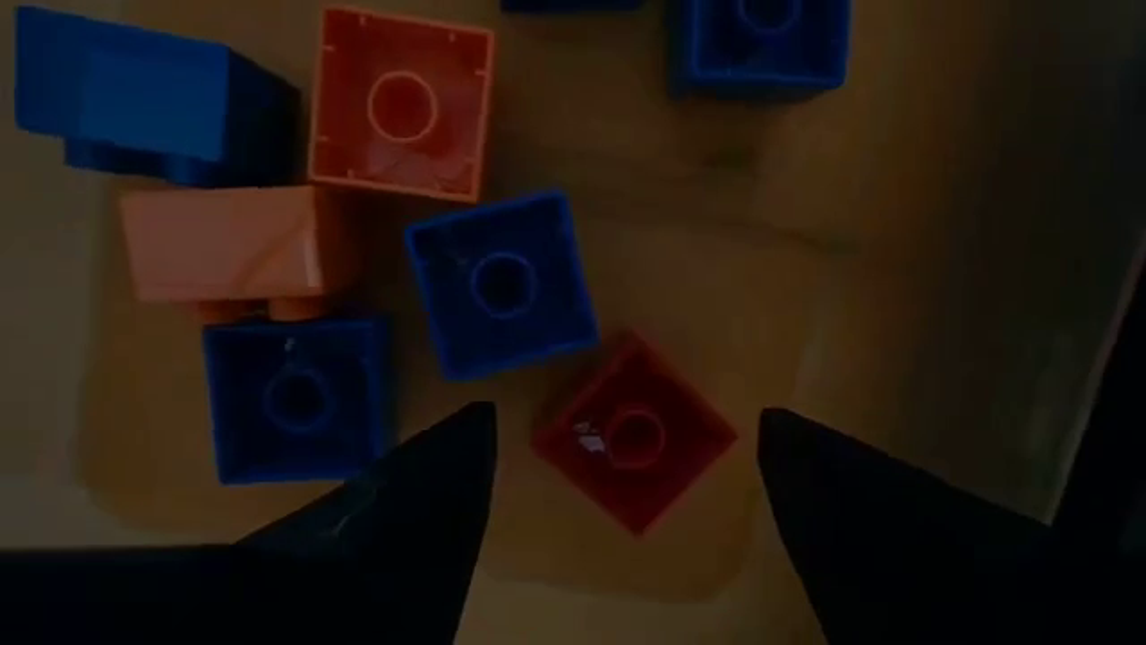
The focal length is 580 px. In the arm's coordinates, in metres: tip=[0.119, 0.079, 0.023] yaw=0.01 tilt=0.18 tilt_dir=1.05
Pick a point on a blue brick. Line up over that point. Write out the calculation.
Blue brick: pixel (495, 260)
Going straight down, the gripper lands at: (624, 405)
Offset right in the image: about -0.026 m
Offset up in the image: about 0.030 m
Image right, in the arm's axes = (cos(yaw), sin(yaw)) = (cos(0.01), sin(0.01)) = (1.000, 0.010)
Image up, in the arm's axes = (-sin(yaw), cos(yaw)) = (-0.010, 1.000)
Move = offset right * image right + offset up * image up = -0.026 * (1.000, 0.010) + 0.030 * (-0.010, 1.000) = (-0.026, 0.030) m
Target = tip + move = (0.119, 0.079) + (-0.026, 0.030) = (0.093, 0.109) m
Length of the move = sqrt((-0.026)^2 + 0.030^2) = 0.040 m
Already lined up (within 0.02 m)? 0.040 >= 0.02, so no
